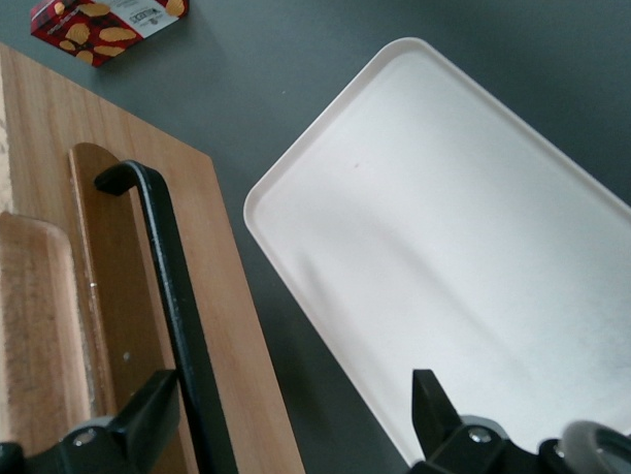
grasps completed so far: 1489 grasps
What's the length of the vector from the handle bar at pixel x=172, y=272 to the tray at pixel x=466, y=220?
11.1 inches
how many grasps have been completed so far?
1489 grasps have been completed so far.
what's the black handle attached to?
the black handle is on the wooden piece.
Which is nearer in depth, the tray at pixel x=466, y=220 or the handle bar at pixel x=172, y=272?
The handle bar
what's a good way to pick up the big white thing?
grip it by the raised rim
What's the 3D distance point x=92, y=191 to point x=91, y=43?
21.6 inches
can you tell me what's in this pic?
a white tray, a wooden piece with a black handle and a red package sit on a dark grey surface, with black gripper parts at the bottom edge.
